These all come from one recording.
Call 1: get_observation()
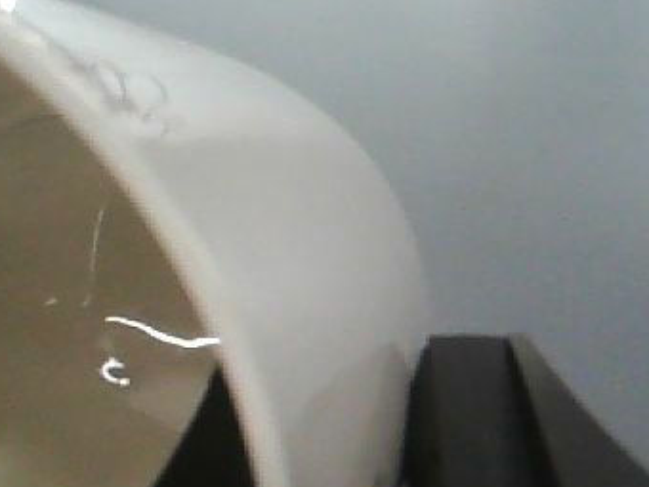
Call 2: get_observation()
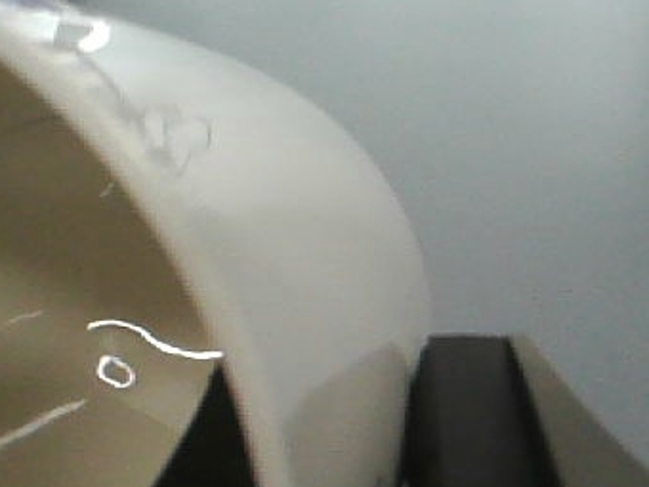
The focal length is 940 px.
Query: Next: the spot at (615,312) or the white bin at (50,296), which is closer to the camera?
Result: white bin at (50,296)
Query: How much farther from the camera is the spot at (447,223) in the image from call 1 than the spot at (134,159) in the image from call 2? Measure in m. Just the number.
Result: 1.46
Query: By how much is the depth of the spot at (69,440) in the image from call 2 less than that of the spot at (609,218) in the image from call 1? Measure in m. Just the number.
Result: 1.33
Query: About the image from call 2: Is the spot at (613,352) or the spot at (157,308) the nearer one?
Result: spot at (157,308)
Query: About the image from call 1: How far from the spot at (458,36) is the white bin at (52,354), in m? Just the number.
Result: 1.83
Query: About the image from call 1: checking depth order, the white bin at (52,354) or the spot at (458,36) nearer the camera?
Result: white bin at (52,354)
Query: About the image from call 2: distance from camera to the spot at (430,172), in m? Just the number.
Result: 1.65
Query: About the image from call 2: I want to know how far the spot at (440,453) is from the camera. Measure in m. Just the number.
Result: 0.10
